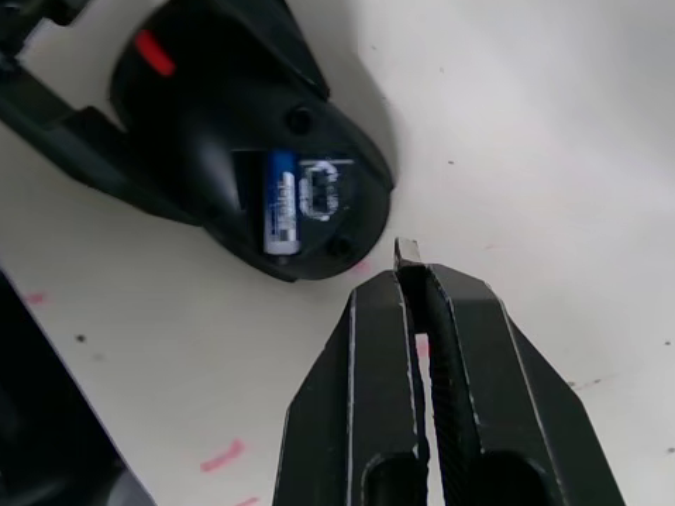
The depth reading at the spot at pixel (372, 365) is 68 mm.
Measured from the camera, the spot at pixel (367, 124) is 190 mm away.
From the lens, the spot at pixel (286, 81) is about 169 mm away.
